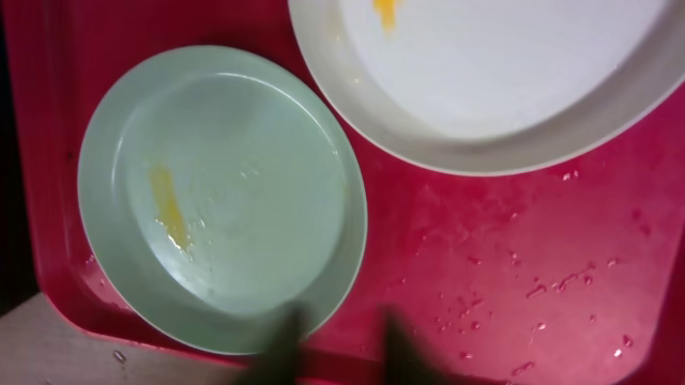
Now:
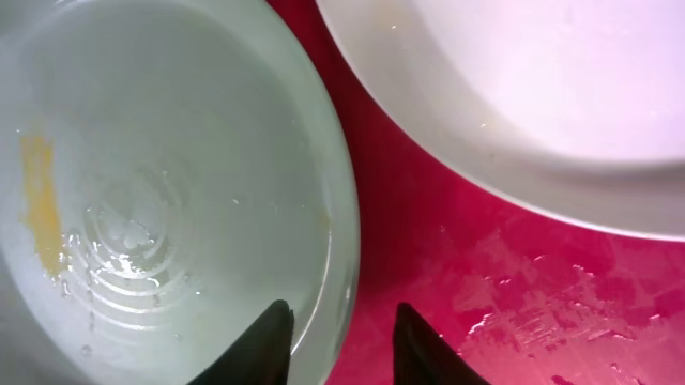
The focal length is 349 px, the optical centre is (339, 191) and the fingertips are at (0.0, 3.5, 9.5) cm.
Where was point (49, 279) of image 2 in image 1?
[180, 252]
